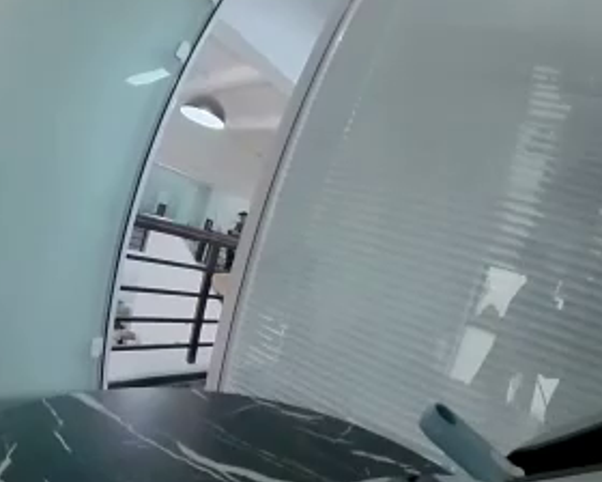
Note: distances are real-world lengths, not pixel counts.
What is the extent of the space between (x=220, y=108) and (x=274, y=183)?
321.9cm

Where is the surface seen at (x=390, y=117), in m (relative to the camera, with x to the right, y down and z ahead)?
(0.201, -0.308, 0.782)

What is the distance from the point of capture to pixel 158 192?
11.943 ft

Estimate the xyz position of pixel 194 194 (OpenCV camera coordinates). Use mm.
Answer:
(-1191, -529, 3871)

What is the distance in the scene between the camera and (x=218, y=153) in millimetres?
3851

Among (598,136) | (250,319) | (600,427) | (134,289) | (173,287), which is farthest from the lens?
(173,287)

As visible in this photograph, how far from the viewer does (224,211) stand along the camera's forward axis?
11.880ft

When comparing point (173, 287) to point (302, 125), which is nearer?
point (302, 125)

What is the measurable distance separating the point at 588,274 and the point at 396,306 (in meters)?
0.391

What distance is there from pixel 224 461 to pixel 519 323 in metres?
0.551

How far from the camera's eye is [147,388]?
22.48 inches

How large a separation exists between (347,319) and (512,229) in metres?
0.409

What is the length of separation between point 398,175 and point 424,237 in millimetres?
164

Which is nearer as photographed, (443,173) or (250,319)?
(443,173)

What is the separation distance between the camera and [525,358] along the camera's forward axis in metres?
0.463

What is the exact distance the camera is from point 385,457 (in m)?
0.483

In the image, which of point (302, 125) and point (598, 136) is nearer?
point (598, 136)

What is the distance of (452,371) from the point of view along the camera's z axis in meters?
0.544

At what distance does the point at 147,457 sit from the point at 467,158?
2.522ft

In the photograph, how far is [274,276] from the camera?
885mm

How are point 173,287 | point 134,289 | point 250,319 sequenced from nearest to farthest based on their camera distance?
point 250,319 < point 134,289 < point 173,287

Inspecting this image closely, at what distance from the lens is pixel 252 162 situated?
351.6cm

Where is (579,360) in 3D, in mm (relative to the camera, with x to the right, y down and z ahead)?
(480, 193, 400)
